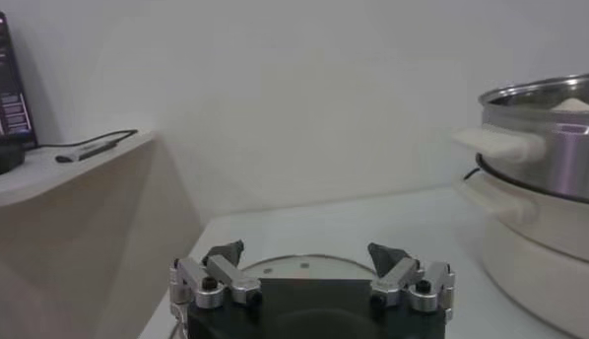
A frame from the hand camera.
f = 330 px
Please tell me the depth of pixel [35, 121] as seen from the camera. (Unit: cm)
66.5
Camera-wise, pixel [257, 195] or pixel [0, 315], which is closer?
pixel [257, 195]
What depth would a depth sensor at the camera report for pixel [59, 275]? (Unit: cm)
77.9
